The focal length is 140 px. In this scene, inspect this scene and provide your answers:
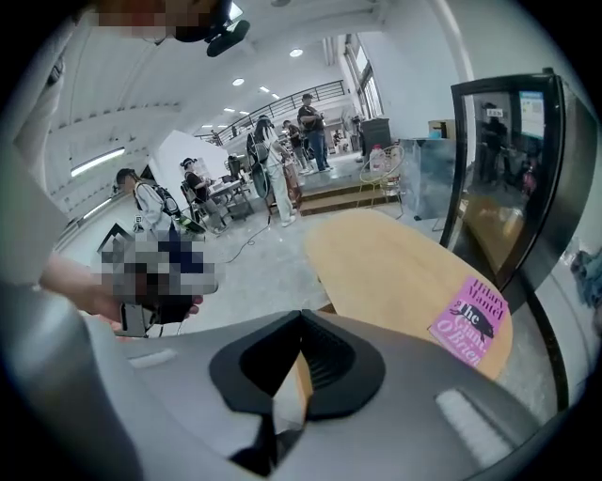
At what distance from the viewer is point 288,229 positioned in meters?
1.923

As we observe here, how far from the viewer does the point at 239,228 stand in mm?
2527

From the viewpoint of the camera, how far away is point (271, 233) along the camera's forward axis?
1980 mm

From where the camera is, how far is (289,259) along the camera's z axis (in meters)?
1.394

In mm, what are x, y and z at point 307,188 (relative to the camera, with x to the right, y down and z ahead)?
(112, -904, 2536)

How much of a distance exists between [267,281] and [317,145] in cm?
306.4

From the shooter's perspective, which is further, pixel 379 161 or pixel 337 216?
pixel 379 161

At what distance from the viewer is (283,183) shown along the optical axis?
6.064 feet

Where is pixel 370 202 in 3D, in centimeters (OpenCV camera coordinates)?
(94.9, -47.8, 180.6)

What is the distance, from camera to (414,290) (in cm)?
35.7

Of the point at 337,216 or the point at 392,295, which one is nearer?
the point at 392,295

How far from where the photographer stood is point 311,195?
89.20 inches

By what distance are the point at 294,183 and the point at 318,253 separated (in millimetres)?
1965

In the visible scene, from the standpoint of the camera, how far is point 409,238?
21.13 inches

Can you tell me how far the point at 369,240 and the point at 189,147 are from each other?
624.9 cm

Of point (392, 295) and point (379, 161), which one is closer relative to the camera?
point (392, 295)

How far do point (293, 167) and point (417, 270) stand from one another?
234.8 centimetres

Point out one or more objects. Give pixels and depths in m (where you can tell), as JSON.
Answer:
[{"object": "dark glass cabinet", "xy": [508, 178]}, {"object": "table", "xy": [396, 263], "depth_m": 0.464}]
